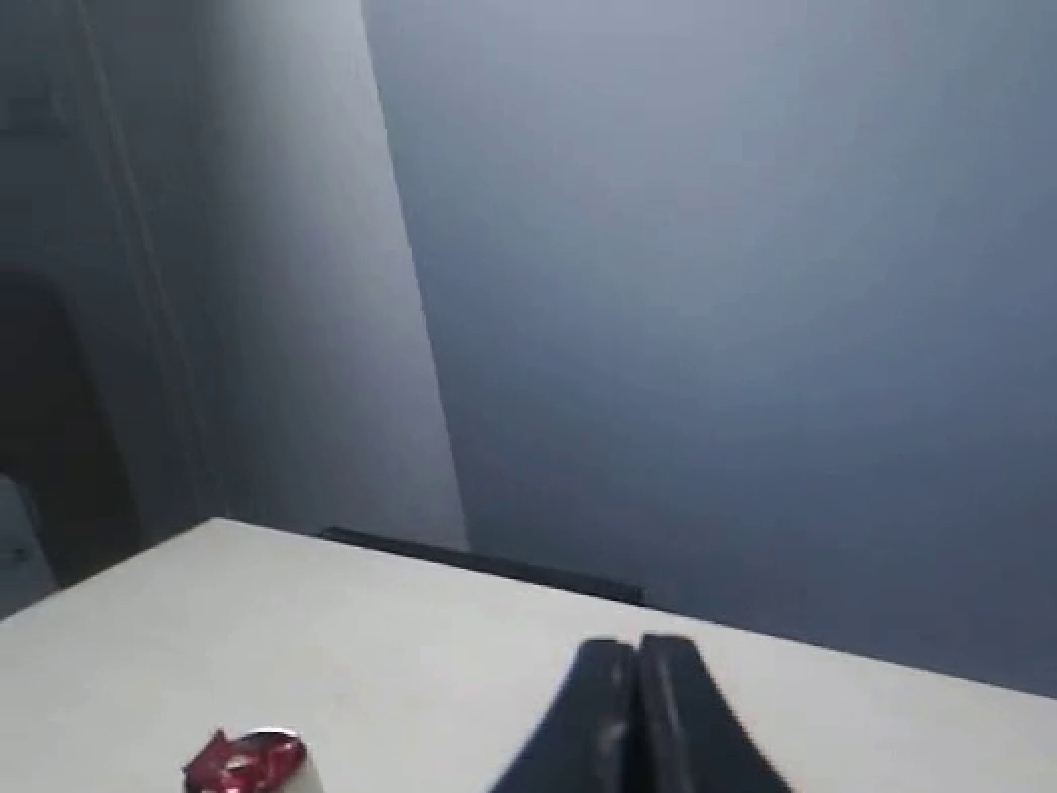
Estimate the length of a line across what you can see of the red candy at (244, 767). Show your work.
Actual size ≈ 6.4 cm
Edge pixels: (184, 767), (297, 767)
Size in pixels = 297 - 184 = 113 px
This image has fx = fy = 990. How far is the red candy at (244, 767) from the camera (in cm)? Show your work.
Depth = focal length · actual size / size in pixels = 990 · 6.4 / 113 = 56.1 cm
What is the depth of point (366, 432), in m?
1.398
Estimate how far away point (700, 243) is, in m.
0.993
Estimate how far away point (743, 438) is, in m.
1.060
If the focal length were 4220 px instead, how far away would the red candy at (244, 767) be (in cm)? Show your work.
Depth = focal length · actual size / size in pixels = 4220 · 6.4 / 113 = 239.0 cm
